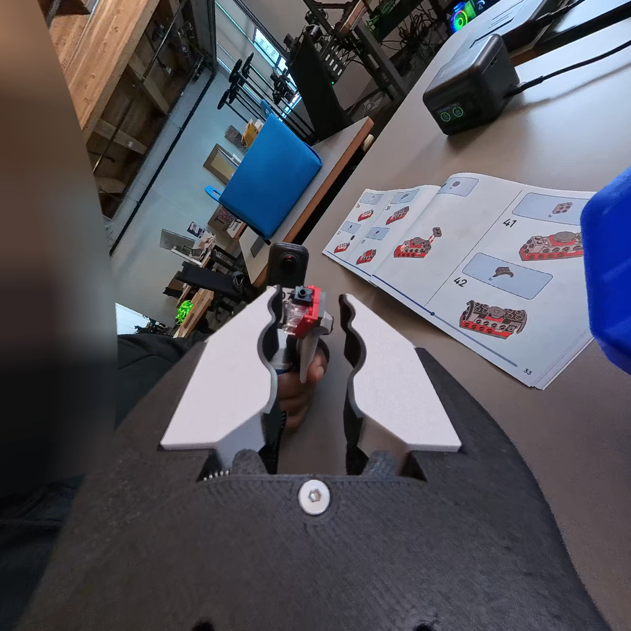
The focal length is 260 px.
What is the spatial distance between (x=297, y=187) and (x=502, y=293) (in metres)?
1.093

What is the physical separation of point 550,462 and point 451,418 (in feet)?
0.360

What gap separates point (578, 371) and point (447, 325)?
0.080 m

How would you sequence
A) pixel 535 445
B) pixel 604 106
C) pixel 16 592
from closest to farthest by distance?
1. pixel 535 445
2. pixel 16 592
3. pixel 604 106

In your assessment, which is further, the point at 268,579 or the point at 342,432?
the point at 342,432

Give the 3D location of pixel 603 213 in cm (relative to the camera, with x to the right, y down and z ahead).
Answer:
(7.9, -2.8, 7.2)

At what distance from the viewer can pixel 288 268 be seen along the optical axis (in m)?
0.304

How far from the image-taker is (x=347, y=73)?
11.869 feet

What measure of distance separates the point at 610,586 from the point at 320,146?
1586 millimetres

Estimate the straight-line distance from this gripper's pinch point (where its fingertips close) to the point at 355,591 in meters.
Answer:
0.126

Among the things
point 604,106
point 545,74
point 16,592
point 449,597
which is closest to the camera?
point 449,597

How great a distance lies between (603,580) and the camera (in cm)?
10.4

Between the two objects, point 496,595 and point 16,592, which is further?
point 16,592

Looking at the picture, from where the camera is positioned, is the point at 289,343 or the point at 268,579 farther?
the point at 289,343

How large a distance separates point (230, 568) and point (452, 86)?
401 millimetres

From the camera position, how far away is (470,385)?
17.6 centimetres

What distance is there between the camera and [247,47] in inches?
192.71

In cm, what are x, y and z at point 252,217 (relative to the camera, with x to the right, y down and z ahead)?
(-26.9, -42.0, 113.0)

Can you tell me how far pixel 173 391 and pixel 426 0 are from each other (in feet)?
11.163

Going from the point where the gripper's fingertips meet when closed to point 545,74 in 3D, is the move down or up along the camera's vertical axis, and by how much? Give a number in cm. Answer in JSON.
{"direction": "up", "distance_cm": 22.4}

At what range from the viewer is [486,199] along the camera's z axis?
221 mm

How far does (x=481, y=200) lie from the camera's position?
0.731 feet

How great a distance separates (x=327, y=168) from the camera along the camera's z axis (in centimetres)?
104.0

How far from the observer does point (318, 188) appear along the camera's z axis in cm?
99.2

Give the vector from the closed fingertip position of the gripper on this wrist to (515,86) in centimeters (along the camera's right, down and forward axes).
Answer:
(20.9, -22.3, 12.1)

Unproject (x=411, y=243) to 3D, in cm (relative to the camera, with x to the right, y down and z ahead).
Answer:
(9.2, -6.9, 25.4)

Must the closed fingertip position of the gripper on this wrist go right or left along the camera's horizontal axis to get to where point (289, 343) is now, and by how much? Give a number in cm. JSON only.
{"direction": "left", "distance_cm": 2.4}
